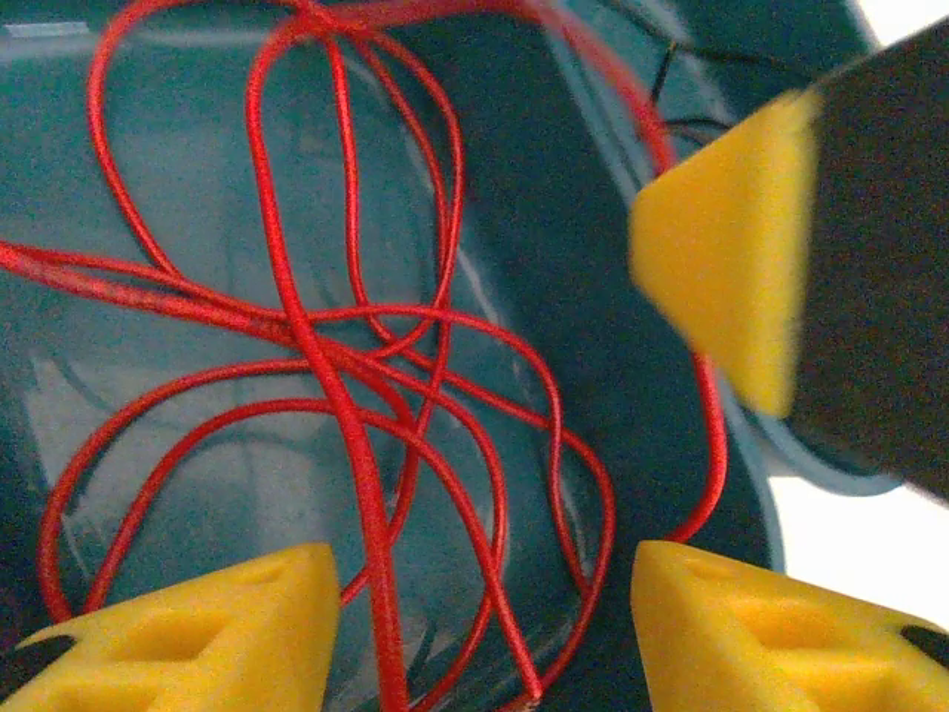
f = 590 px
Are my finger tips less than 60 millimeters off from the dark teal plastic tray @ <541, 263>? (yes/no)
No
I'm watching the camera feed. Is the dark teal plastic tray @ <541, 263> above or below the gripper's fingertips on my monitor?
Above
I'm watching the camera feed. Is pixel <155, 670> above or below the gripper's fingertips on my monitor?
Below
